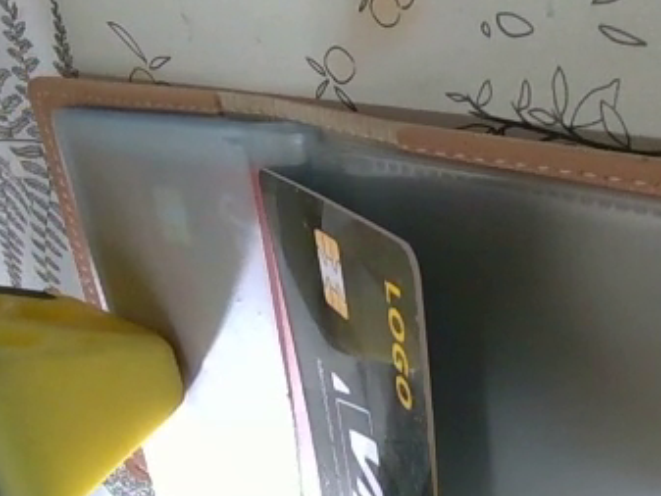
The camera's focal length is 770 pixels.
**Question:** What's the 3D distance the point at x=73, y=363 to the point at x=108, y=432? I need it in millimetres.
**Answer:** 15 millimetres

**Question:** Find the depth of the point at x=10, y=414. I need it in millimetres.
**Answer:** 134 millimetres

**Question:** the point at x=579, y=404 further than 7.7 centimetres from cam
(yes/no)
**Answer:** Yes

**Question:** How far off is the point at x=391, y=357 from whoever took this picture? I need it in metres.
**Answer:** 0.10 metres

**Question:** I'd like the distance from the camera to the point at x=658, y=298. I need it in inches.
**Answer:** 3 inches

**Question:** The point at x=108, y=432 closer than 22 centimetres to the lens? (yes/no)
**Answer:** Yes

